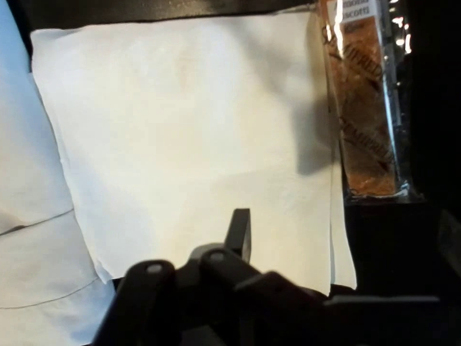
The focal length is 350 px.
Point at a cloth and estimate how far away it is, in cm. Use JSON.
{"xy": [186, 105], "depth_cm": 19.7}
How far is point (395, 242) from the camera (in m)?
0.22
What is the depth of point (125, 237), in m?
0.24
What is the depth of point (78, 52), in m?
0.19
